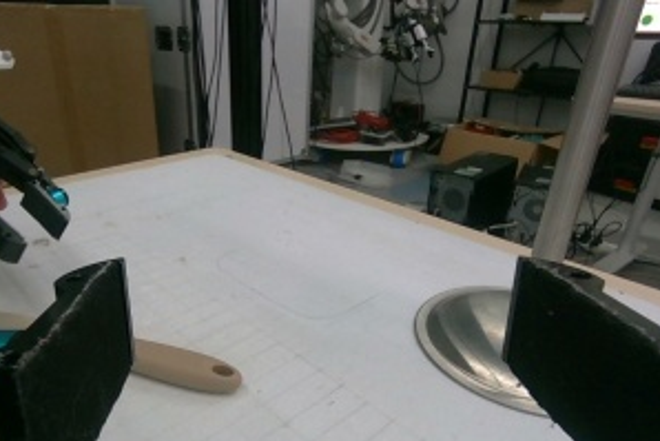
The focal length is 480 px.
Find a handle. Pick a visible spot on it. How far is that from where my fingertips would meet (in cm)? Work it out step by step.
Where the fingertips would meet: pixel (305, 293), depth ≈ 11.2 cm
Handle: pixel (171, 364), depth ≈ 29.5 cm
Forward = object depth - fingertip depth = 29.5 - 11.2 = 18.3 cm
Right of the fingertips ≈ -6.7 cm
Down from the fingertips ≈ 5.4 cm
Distance = √(forward² + right² + down²) = √(18.3² + (-6.7)² + 5.4²) = 20.2 cm
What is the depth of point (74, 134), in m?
2.097
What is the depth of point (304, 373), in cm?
30.9
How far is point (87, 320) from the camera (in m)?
0.077
